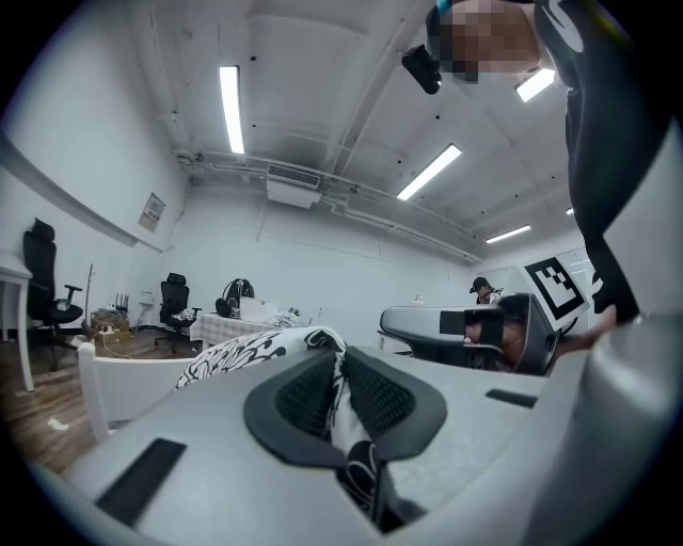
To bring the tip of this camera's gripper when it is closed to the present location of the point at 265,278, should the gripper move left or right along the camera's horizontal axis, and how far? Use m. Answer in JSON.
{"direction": "left", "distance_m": 1.388}

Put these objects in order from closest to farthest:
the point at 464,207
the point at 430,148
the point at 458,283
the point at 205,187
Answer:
the point at 430,148, the point at 205,187, the point at 464,207, the point at 458,283

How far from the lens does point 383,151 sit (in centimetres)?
242.5

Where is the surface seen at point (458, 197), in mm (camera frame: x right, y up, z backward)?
(2902, 1832, -3254)

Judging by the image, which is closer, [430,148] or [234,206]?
[430,148]

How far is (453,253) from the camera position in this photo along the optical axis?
4256 mm

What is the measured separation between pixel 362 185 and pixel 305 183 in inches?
37.31

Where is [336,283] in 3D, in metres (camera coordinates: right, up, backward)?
(-0.087, -0.231, -3.199)

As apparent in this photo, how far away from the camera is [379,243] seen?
145.96 inches

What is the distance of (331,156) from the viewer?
237.7 cm

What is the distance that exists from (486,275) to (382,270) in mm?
3949

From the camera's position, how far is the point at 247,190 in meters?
2.796

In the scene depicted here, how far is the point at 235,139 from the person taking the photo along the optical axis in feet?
4.815

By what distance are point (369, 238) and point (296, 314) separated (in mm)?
2592

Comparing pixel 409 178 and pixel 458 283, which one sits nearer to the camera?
pixel 409 178

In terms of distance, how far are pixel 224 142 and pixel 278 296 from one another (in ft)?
9.524

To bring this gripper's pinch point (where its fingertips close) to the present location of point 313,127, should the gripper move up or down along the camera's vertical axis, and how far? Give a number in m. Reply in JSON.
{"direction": "up", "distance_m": 2.250}

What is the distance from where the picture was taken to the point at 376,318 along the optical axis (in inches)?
130.89

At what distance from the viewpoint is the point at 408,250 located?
3.975 m

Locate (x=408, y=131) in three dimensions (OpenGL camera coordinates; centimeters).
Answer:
(107.0, 223.8, -196.8)

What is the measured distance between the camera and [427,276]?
4.030 metres

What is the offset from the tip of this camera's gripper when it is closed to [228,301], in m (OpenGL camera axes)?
(-1.149, -0.249, -1.321)

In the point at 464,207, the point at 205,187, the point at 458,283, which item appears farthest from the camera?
the point at 458,283

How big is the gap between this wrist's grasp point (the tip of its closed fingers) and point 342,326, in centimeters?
313.3

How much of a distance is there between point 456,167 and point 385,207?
1.801 m

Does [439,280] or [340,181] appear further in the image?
[439,280]

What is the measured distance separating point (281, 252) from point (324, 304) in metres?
1.309
